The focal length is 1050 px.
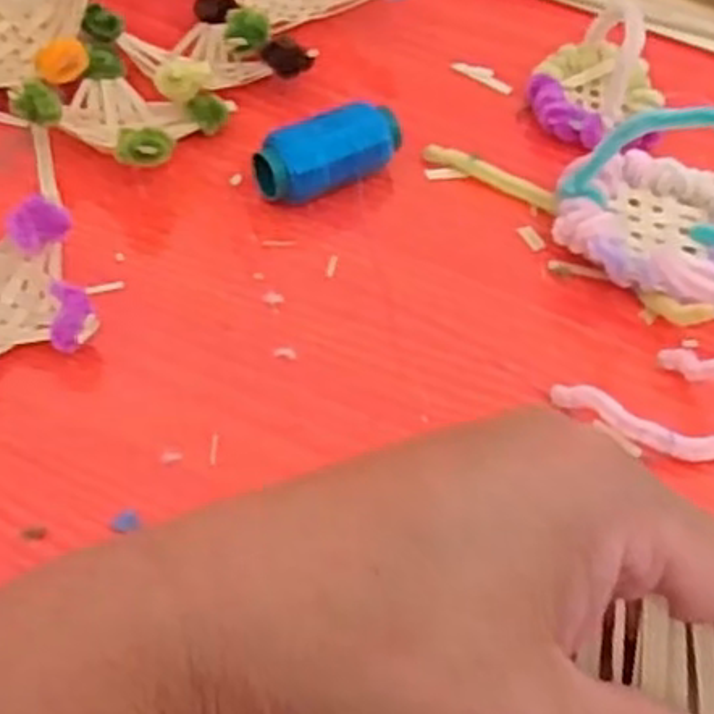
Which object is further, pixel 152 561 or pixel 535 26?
pixel 535 26

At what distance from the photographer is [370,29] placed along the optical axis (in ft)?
1.466

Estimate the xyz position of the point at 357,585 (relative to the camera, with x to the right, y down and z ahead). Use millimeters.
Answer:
(0, 40, 184)

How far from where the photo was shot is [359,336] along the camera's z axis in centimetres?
34.9

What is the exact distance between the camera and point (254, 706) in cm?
18.5

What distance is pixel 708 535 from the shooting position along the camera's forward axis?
0.668 feet

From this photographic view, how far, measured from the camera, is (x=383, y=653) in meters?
0.182

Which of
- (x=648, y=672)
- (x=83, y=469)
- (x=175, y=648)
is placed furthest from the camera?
(x=83, y=469)

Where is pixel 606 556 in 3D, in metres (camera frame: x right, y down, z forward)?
(0.046, 0.036, 0.196)

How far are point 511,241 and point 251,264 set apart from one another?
95mm

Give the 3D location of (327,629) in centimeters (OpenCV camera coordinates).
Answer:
(-0.5, 4.6, 18.2)

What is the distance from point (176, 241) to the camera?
0.372m

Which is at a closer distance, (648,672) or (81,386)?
(648,672)

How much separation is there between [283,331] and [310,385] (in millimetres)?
22

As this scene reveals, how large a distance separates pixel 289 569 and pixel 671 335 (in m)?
0.220

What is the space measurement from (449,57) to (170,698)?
1.079 feet

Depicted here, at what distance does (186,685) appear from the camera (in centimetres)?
18.3

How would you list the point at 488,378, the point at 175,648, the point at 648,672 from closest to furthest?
1. the point at 175,648
2. the point at 648,672
3. the point at 488,378

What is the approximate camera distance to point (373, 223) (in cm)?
38.2

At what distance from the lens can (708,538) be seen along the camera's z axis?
204 mm

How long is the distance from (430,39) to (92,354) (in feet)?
0.691

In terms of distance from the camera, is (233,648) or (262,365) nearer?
(233,648)

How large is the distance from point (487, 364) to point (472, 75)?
0.494ft
